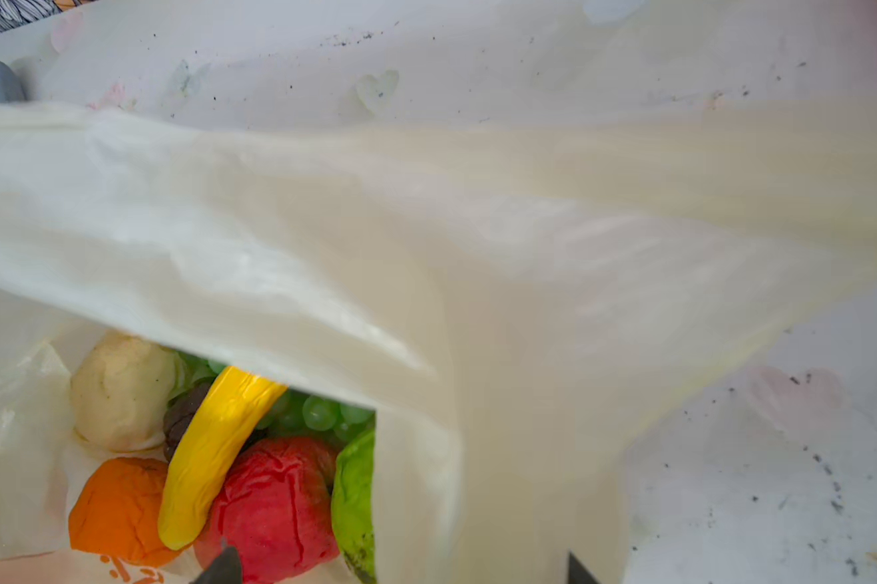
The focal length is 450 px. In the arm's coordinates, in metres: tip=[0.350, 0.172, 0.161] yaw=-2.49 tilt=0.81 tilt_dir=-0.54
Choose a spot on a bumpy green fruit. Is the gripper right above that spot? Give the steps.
Bumpy green fruit: at (353, 477)
Spot straight below the gripper: (494, 502)
Offset right in the picture: about -0.051 m
Offset up in the picture: about 0.014 m
Picture right, in the arm's axes = (cos(yaw), sin(yaw)) = (cos(-2.49), sin(-2.49)) = (-0.795, -0.606)
Picture up, in the arm's axes = (-sin(yaw), cos(yaw)) = (0.606, -0.795)
Move = offset right * picture right + offset up * picture up = -0.051 * (-0.795, -0.606) + 0.014 * (0.606, -0.795) = (0.049, 0.020) m
New position = tip + move = (0.350, 0.172) + (0.049, 0.020) = (0.399, 0.192) m
Length of the move = sqrt(0.049^2 + 0.020^2) = 0.053 m
Lined up (within 0.02 m)? 0.053 >= 0.02, so no
